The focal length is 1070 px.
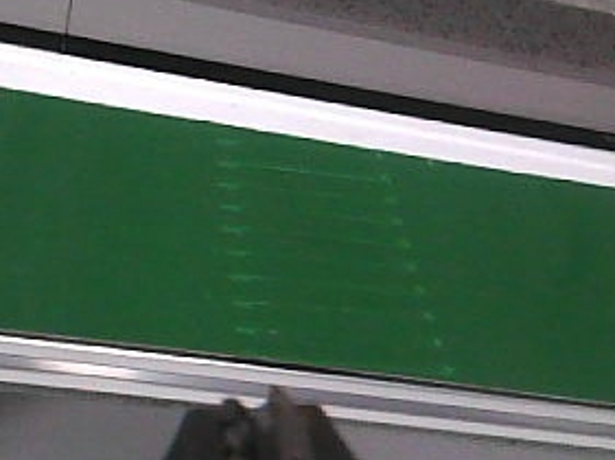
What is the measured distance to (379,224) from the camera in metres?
0.45

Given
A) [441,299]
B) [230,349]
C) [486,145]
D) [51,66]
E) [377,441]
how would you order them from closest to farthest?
[230,349] → [441,299] → [377,441] → [51,66] → [486,145]

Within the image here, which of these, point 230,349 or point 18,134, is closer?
point 230,349

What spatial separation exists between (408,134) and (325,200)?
0.718 ft

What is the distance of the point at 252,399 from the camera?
0.37 meters

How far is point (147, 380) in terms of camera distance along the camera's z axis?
0.36 metres

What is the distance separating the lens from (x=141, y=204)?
1.376 feet

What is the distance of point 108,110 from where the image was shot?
466 mm

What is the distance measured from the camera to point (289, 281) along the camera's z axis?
407 millimetres

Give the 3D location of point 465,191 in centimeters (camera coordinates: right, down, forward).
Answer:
(7.1, -1.7, 49.0)

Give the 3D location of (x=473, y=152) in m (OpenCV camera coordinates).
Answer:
(0.102, -0.048, 0.667)

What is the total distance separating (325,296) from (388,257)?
0.140 ft

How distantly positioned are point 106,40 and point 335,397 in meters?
0.34

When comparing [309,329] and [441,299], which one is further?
[441,299]

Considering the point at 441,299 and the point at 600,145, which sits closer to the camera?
the point at 441,299

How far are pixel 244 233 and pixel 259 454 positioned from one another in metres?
0.31

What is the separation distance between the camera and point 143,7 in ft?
2.05

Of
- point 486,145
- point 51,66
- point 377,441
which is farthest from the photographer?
point 486,145

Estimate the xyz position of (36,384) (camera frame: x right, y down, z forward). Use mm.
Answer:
(-92, 52, 358)

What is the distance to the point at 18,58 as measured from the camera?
612mm

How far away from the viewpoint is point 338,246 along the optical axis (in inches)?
17.03

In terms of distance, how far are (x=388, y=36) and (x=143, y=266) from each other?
1.004ft
